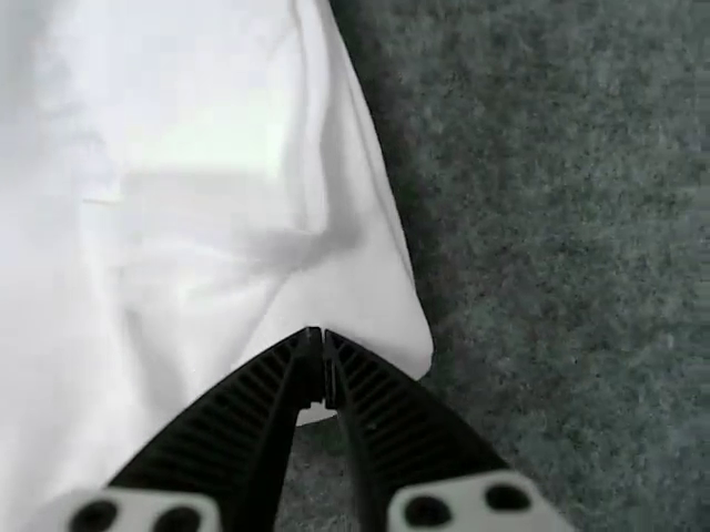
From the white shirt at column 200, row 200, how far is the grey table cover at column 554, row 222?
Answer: about 0.115 m
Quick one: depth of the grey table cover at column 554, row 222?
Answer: about 0.171 m
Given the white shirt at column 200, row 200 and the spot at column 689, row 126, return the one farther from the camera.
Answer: the spot at column 689, row 126
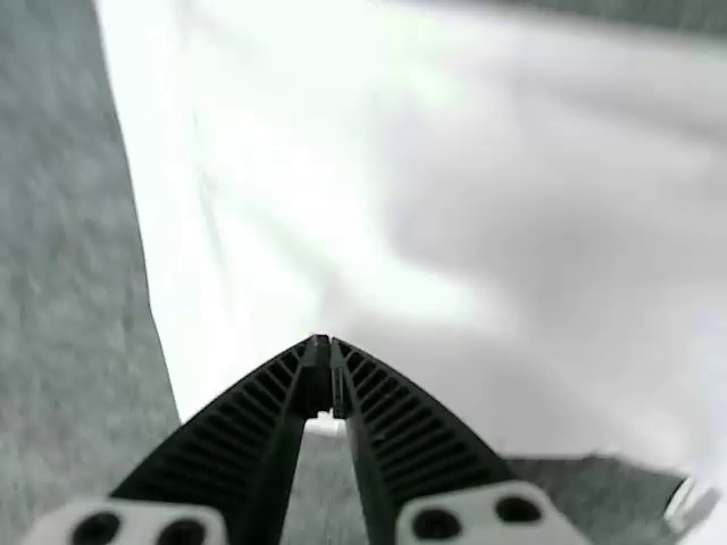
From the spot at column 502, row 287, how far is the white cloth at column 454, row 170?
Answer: about 0.042 m
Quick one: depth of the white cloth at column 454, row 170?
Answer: about 0.149 m
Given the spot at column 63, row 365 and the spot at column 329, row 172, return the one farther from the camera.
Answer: the spot at column 63, row 365
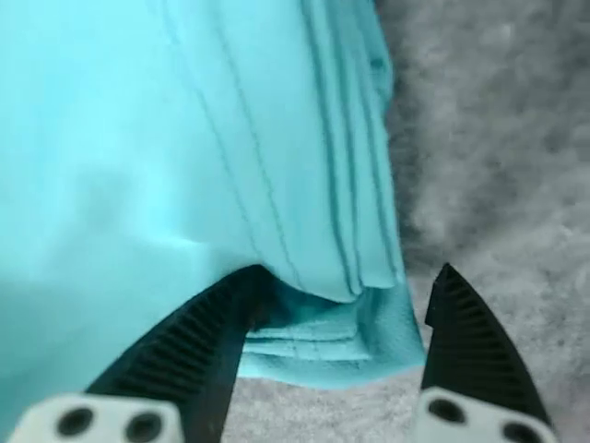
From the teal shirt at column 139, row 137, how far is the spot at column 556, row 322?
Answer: about 0.142 m
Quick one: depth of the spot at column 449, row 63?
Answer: about 0.089 m
